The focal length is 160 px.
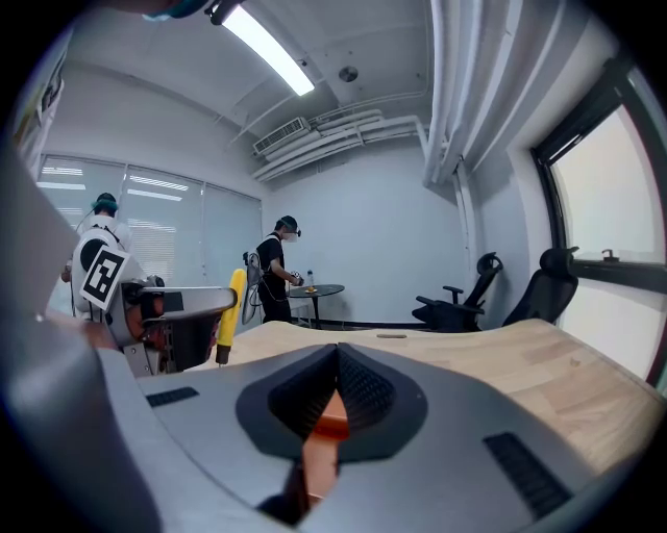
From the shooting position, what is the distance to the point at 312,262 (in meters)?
2.52

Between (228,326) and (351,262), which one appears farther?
(351,262)

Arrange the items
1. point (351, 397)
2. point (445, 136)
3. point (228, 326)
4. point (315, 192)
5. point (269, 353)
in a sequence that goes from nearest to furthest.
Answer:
point (351, 397) < point (228, 326) < point (269, 353) < point (445, 136) < point (315, 192)

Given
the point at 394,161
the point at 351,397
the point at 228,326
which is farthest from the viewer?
the point at 394,161

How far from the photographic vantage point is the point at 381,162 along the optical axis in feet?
6.68

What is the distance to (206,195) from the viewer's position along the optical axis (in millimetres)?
1749

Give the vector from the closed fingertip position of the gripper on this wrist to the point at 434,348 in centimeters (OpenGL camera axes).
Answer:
(33.9, -22.6, -33.9)

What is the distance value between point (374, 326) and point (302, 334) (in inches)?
69.47

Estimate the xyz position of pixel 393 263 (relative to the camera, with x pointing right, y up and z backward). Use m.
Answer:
(0.782, 0.024, -2.061)

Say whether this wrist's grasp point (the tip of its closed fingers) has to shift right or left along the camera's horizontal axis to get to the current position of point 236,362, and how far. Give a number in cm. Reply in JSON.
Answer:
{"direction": "left", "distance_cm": 34.2}

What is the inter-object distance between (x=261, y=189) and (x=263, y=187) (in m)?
0.07

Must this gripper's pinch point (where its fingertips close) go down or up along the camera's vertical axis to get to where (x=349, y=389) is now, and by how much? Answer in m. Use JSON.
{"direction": "down", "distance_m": 0.024}

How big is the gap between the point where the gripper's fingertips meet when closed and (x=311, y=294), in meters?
1.75

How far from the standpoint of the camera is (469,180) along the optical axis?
1.34m

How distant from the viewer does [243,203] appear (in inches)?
90.40

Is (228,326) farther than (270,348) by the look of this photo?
No

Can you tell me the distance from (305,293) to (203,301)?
1.81 meters

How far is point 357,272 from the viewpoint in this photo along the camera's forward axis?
7.408 ft

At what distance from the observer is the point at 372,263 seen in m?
2.17

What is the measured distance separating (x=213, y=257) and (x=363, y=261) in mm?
2127

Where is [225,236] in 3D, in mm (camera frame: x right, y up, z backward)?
(-1632, 429, -2046)

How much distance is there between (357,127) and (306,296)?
222.9cm

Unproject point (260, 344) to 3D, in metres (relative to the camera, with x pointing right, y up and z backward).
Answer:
(-0.324, -0.337, -0.598)

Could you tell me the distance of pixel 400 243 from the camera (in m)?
2.01

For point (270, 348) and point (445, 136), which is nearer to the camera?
point (270, 348)

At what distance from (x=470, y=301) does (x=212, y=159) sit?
3521 millimetres

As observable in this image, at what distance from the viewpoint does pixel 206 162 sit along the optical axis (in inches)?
65.47
